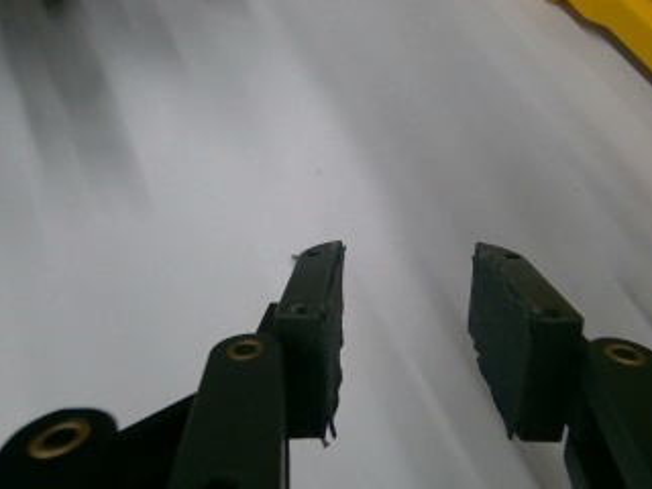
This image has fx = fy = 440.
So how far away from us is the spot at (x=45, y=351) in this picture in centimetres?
Around 18.0 cm.
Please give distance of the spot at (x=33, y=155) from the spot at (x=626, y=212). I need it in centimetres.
Best guess: 25.8 cm.
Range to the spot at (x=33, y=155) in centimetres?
Maybe 21.6 cm.
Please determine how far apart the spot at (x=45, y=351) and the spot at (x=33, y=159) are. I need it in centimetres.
9.2 cm or so.
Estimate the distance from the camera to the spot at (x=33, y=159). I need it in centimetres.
21.5 cm or so.
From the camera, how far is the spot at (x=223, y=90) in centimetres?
Maybe 21.3 cm.
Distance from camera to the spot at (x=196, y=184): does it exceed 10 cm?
yes
